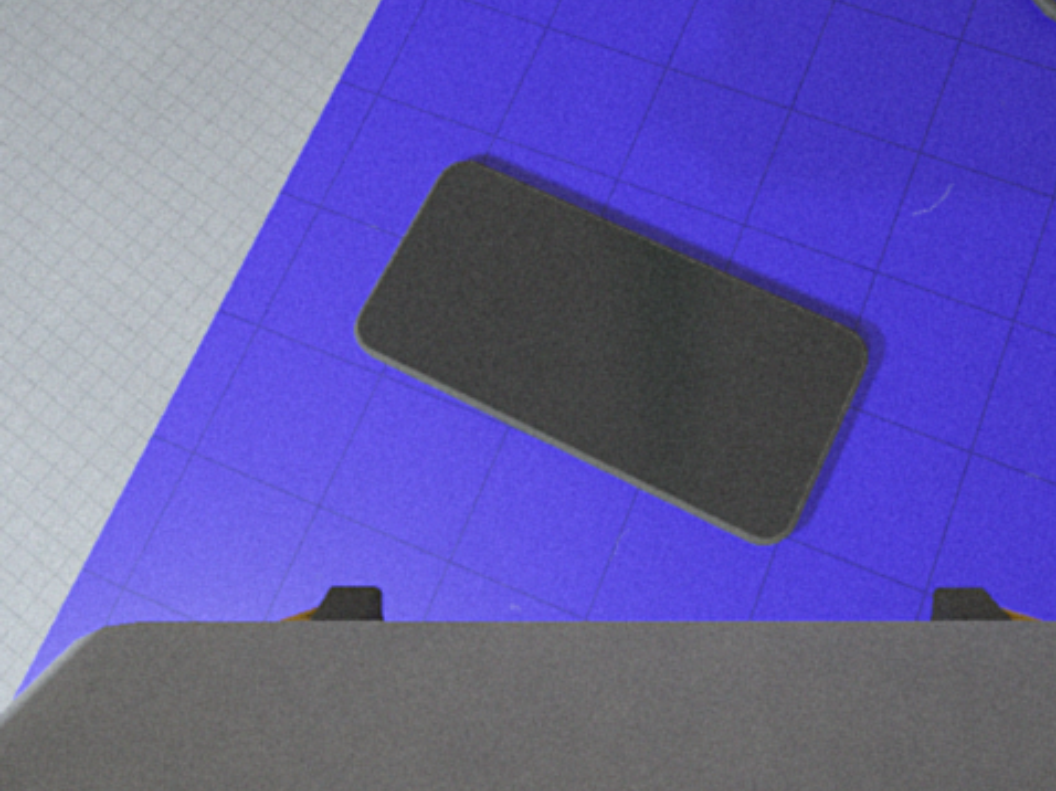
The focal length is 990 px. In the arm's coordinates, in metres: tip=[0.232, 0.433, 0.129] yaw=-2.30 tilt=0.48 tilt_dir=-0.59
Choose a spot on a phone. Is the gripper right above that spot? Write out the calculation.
Phone: pixel (615, 350)
Where the gripper would land: (663, 619)
Offset right in the image ≈ -0.014 m
Offset up in the image ≈ 0.085 m
Image right, in the arm's axes = (cos(yaw), sin(yaw)) = (cos(-2.30), sin(-2.30)) = (-0.666, -0.746)
Image up, in the arm's axes = (-sin(yaw), cos(yaw)) = (0.746, -0.666)
Move = offset right * image right + offset up * image up = -0.014 * (-0.666, -0.746) + 0.085 * (0.746, -0.666) = (0.073, -0.046) m
Goal = tip + move = (0.232, 0.433) + (0.073, -0.046) = (0.305, 0.387) m
Distance to move = sqrt(0.073^2 + (-0.046)^2) = 0.086 m
Lined up (within 0.02 m)? 0.086 >= 0.02, so no
